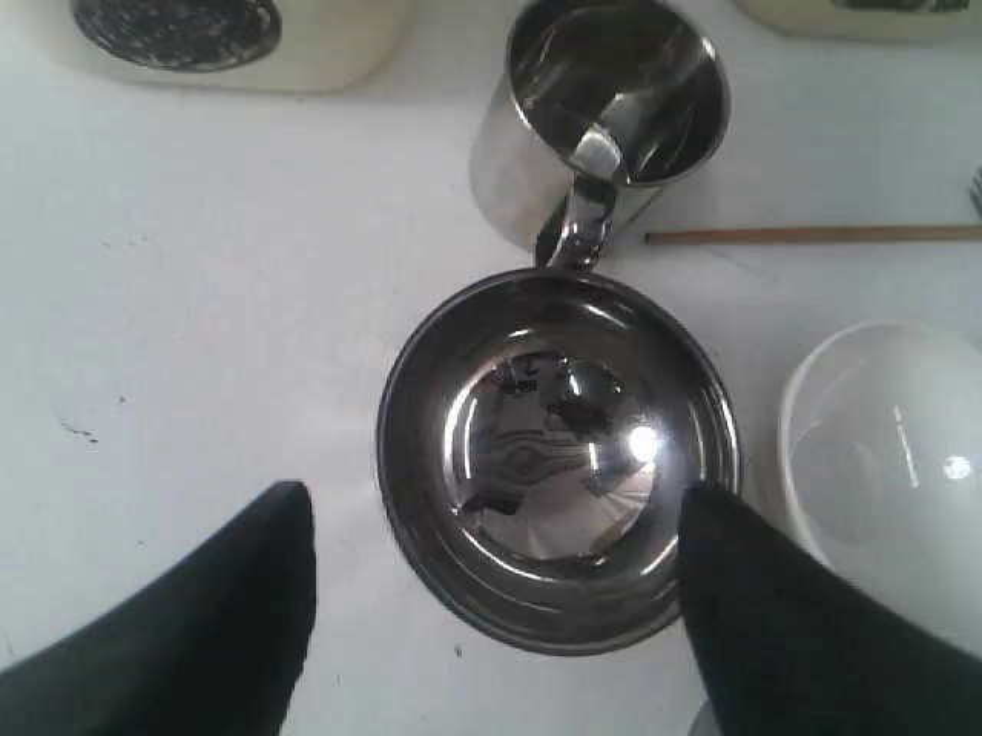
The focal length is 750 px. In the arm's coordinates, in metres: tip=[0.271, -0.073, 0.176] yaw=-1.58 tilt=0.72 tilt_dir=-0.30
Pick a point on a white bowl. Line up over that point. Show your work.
White bowl: pixel (881, 410)
Going straight down, the gripper lands at: (378, 564)
Offset right in the picture ≈ 0.202 m
Offset up in the picture ≈ 0.064 m
Picture right, in the arm's axes = (cos(yaw), sin(yaw)) = (cos(-1.58), sin(-1.58)) = (-0.009, -1.000)
Picture up, in the arm's axes = (-sin(yaw), cos(yaw)) = (1.000, -0.009)
Move = offset right × picture right + offset up × picture up = 0.202 × (-0.009, -1.000) + 0.064 × (1.000, -0.009) = (0.062, -0.203) m
New position = tip + move = (0.271, -0.073) + (0.062, -0.203) = (0.333, -0.276) m
Distance to move = √(0.062² + (-0.203)²) = 0.212 m
Lined up already (within 0.02 m)? 0.212 ≥ 0.02, so no
